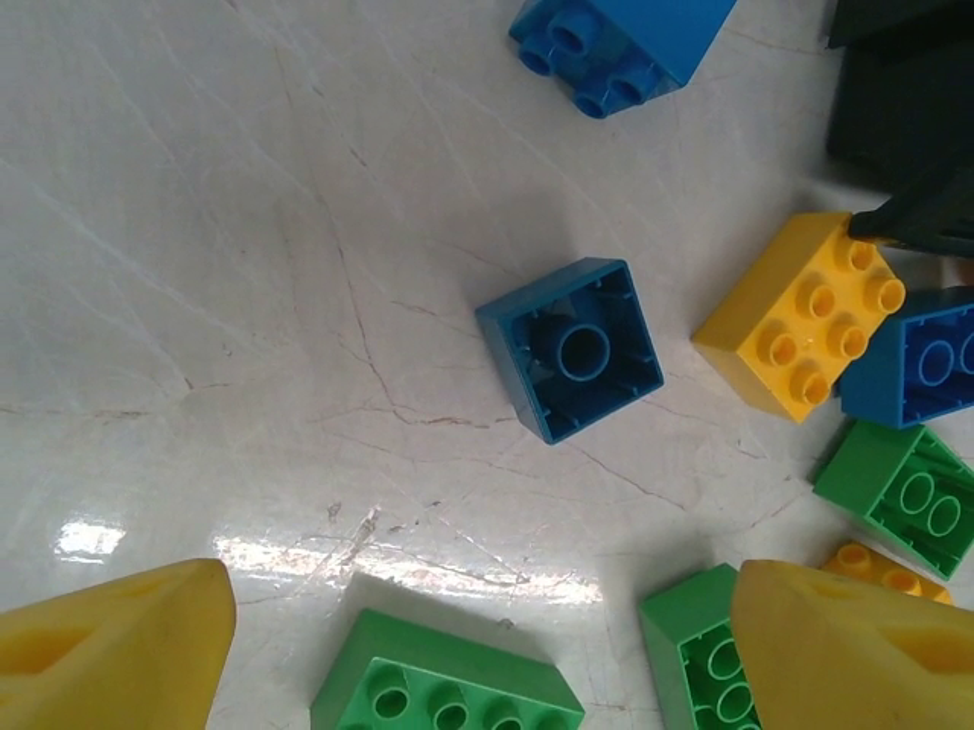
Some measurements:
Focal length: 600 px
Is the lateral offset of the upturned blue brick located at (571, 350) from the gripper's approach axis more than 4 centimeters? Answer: no
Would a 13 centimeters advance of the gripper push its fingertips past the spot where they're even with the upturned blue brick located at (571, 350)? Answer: yes
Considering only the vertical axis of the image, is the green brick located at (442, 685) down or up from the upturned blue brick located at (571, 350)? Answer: down
